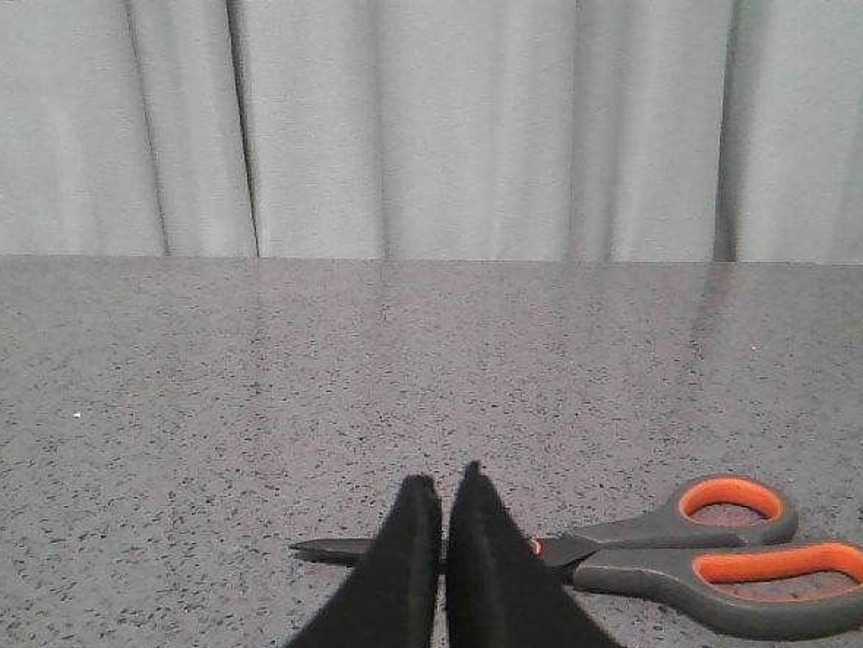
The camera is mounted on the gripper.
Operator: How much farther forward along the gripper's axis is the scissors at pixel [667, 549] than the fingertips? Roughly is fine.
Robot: Projected onto the approach axis, the distance from the fingertips to the scissors at pixel [667, 549] comes to 0.11 metres.
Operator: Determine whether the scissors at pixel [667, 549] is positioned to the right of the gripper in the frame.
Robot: Yes
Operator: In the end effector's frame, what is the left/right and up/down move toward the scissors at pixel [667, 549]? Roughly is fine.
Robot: The alignment correction needed for the scissors at pixel [667, 549] in the tool frame is 0.08 metres right and 0.09 metres down.
